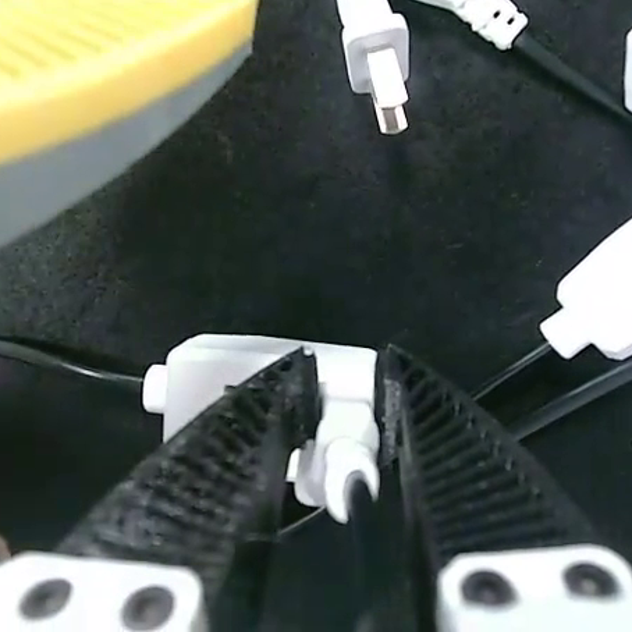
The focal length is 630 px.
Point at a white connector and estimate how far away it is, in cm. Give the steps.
Position in the image: (376, 34)
Endpoints: (344, 52), (408, 42)
Size in pixels = √((408 - 344)² + (52 - 42)²) = 65 px
True size ≈ 1.5 cm
Distance = focal length × true size / size in pixels = 630 × 1.5 / 65 = 14.5 cm
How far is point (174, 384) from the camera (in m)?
0.143
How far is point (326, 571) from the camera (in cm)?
15.9
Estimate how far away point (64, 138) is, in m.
0.070
